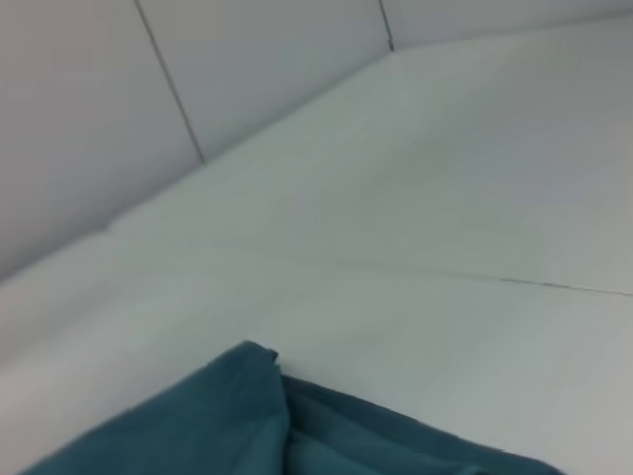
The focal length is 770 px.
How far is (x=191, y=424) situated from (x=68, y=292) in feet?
1.361

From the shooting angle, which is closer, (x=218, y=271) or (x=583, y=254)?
(x=583, y=254)

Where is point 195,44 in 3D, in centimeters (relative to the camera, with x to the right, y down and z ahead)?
(-16.8, -26.9, 109.6)

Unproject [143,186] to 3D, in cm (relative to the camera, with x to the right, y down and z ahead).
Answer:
(-23.5, -6.9, 105.5)

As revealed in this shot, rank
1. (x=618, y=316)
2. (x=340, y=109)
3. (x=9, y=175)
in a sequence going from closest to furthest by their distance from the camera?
1. (x=618, y=316)
2. (x=9, y=175)
3. (x=340, y=109)

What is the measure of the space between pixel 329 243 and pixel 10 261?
45.6cm

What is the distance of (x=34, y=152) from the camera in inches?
37.70

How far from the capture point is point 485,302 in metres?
0.518

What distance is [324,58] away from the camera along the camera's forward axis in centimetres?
124.7

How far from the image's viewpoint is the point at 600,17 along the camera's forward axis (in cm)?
108.3

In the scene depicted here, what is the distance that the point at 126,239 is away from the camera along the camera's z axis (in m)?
0.920

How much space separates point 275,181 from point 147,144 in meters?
0.226

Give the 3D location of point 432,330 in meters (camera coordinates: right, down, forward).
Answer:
(0.075, 0.061, 0.506)

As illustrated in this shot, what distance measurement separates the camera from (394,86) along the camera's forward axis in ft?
3.834

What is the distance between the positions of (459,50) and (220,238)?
592mm

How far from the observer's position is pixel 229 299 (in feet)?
2.157

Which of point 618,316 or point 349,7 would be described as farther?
point 349,7

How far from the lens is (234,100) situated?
1.142m

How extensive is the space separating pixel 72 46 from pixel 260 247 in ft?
1.384

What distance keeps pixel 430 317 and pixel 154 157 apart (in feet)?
2.098

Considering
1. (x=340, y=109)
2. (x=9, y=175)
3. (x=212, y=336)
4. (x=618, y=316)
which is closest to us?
(x=618, y=316)

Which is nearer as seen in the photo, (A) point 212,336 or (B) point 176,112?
(A) point 212,336

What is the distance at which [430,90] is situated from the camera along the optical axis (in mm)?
1073
